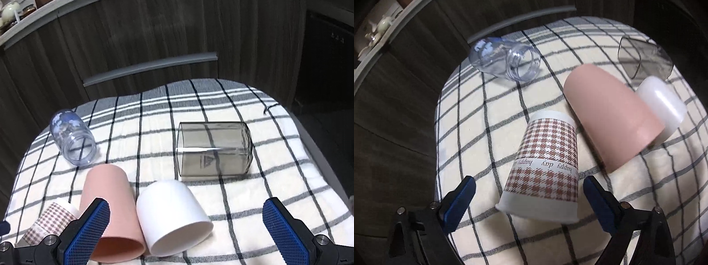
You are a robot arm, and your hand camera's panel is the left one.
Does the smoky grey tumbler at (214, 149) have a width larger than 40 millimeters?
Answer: Yes.
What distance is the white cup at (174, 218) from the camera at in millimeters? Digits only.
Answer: 153
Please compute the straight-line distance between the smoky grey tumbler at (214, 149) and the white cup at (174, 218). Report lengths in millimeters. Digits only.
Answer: 101
